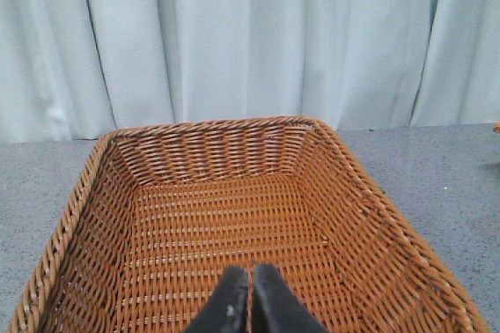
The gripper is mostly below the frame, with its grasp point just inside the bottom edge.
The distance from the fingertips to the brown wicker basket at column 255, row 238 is 10.4 in.
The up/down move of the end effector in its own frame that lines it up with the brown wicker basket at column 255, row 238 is 3.9 in down.
